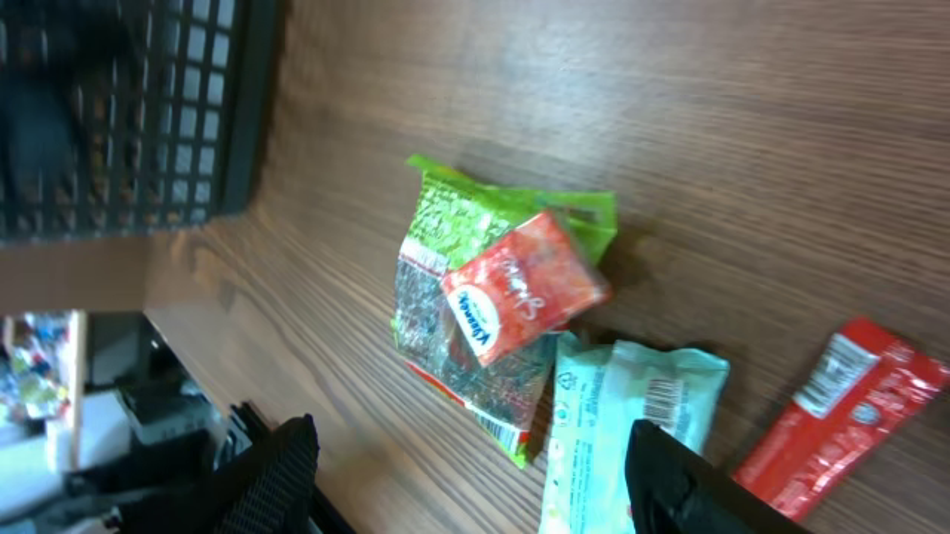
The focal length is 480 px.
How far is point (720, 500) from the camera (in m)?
0.06
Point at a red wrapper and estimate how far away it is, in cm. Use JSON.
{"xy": [876, 380], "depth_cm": 18.3}
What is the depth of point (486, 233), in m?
0.28
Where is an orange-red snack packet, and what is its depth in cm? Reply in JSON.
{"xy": [529, 284], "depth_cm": 23.4}
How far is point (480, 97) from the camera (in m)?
0.32
